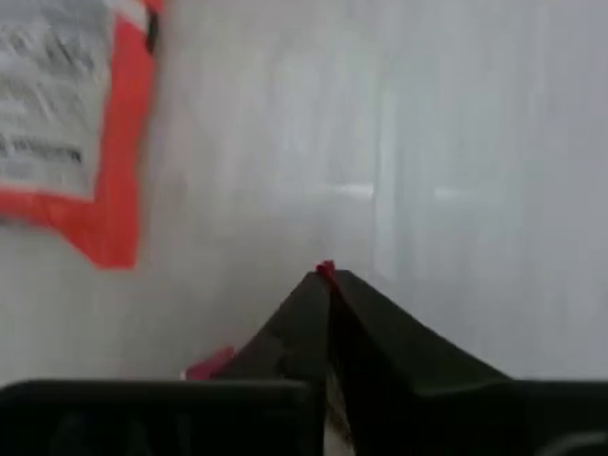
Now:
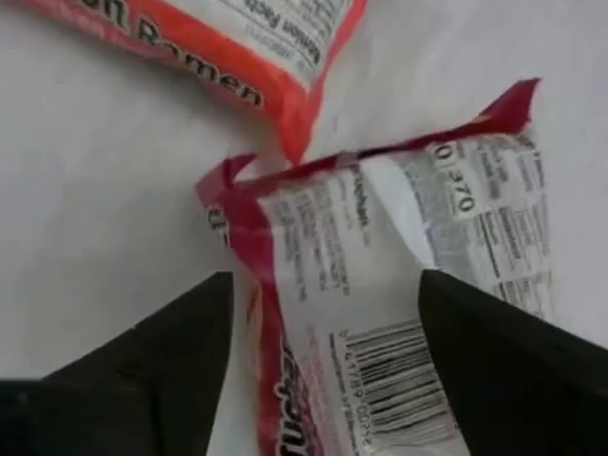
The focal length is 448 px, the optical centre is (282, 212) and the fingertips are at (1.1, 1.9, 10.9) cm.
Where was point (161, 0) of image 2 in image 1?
out of view
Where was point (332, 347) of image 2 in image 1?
out of view
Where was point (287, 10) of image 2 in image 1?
[11, 127]
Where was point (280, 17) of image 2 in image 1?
[5, 138]
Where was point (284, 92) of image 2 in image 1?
[47, 210]
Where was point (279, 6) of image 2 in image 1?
out of view
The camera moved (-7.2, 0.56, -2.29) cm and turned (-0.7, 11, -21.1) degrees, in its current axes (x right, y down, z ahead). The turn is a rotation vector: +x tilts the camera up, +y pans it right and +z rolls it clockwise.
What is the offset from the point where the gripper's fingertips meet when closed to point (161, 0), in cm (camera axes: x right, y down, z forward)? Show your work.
In image 1: out of view, so can't triangulate
Depth ≈ 10.5 cm
Right of the camera = (x - centre x) × depth / focal length = (161 - 282) × 10.5 / 448 = -2.8 cm
Down from the camera = (y - centre y) × depth / focal length = (0 - 212) × 10.5 / 448 = -5.0 cm
Offset = (right, down, depth) - fingertips = (-2.8, -5.0, 10.5) - (1.1, 1.9, 10.9) = (-3.9, -6.9, -0.4) cm
Would closing now pinch that exact spot? no
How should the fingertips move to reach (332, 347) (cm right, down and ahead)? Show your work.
In image 1: out of view, so can't triangulate
Depth ≈ 9.8 cm
Right of the camera = (x - centre x) × depth / focal length = (332 - 282) × 9.8 / 448 = 1.1 cm
Down from the camera = (y - centre y) × depth / focal length = (347 - 212) × 9.8 / 448 = 3.0 cm
Offset = (right, down, depth) - fingertips = (1.1, 3.0, 9.8) - (1.1, 1.9, 10.9) = (0.0, 1.1, -1.1) cm
Would closing now pinch that exact spot? yes
